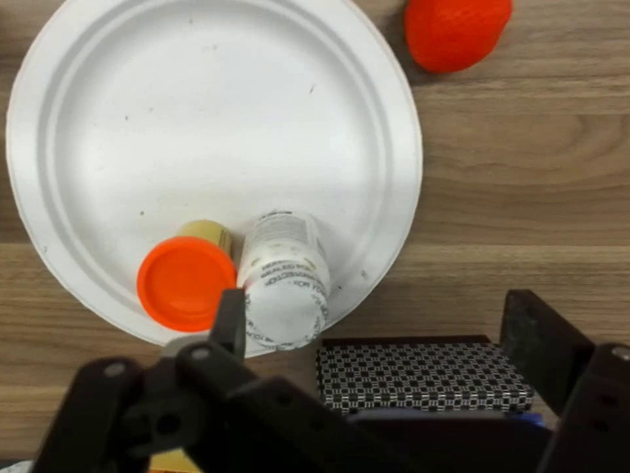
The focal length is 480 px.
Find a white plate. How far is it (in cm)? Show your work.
Location: (230, 117)
Endpoints: (10, 172), (421, 172)
Apparent size = 421 − 10 = 411 px
Physical size ≈ 21.7 cm
Distance = focal length × physical size / apparent size = 480 × 21.7 / 411 = 25.3 cm
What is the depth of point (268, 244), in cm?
22.9
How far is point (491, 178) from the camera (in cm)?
27.6
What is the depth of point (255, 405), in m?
0.09
